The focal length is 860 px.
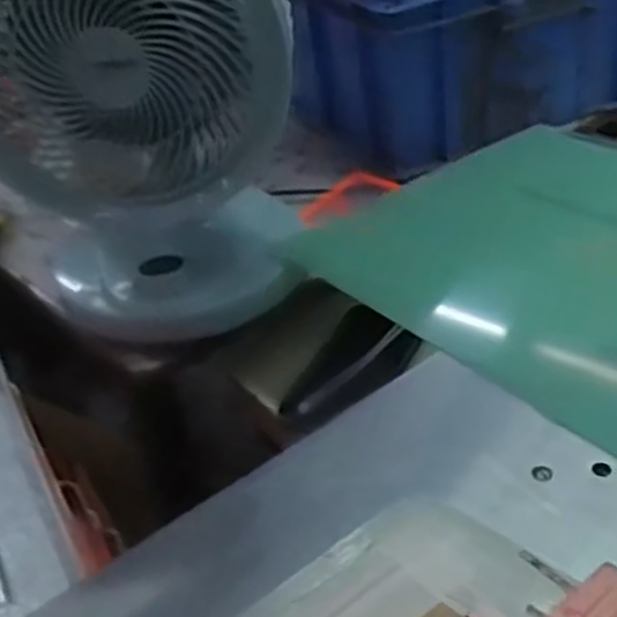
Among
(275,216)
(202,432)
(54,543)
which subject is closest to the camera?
(54,543)

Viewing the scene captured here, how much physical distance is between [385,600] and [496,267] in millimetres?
327

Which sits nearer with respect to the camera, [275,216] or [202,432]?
[275,216]

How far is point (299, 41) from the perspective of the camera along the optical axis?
33.81 inches

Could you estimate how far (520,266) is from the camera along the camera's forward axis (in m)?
0.661

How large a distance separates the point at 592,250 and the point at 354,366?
206 mm

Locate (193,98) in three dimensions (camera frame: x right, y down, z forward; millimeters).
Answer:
(-75, -137, 566)

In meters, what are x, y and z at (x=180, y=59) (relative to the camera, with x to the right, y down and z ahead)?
(-0.081, -0.159, 0.550)

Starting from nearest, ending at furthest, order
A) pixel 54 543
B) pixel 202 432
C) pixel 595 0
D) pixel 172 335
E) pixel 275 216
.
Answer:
pixel 54 543
pixel 172 335
pixel 275 216
pixel 595 0
pixel 202 432

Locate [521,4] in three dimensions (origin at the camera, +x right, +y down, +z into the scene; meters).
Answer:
(0.190, -0.271, 0.753)

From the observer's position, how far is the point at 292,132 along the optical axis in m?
0.904

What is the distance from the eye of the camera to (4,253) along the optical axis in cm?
81.7

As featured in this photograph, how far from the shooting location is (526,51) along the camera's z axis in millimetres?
782

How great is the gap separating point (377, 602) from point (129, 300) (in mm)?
314

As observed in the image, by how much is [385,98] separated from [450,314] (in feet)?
0.760

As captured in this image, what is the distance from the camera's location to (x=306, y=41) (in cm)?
85.8

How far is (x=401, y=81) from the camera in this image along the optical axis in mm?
763

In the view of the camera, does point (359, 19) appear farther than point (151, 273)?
Yes

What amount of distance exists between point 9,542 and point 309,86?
0.544 meters

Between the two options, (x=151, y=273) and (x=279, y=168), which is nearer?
(x=151, y=273)

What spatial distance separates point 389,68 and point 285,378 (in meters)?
0.290

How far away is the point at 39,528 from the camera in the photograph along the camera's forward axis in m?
0.516

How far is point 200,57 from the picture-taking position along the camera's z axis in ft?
1.810
